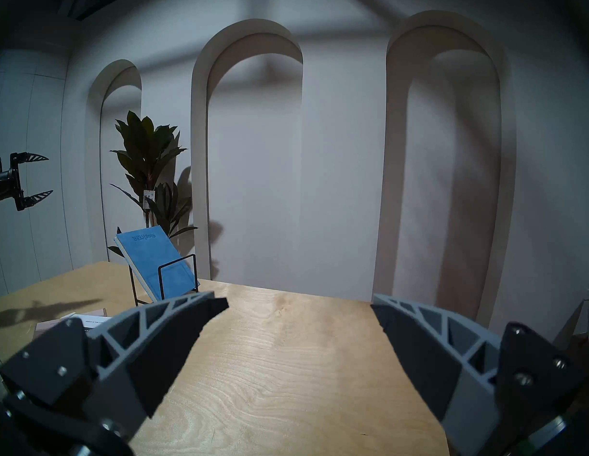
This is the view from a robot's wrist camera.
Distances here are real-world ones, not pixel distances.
Operator: How far is pixel (439, 195) from pixel (350, 212)?
Robot: 0.61 m
Operator: Which has more distance from the camera: pixel (359, 5) or pixel (231, 75)?
Robot: Pixel (231, 75)
Operator: Which is the far one, pixel (443, 183) or pixel (240, 322)?
Robot: Pixel (443, 183)
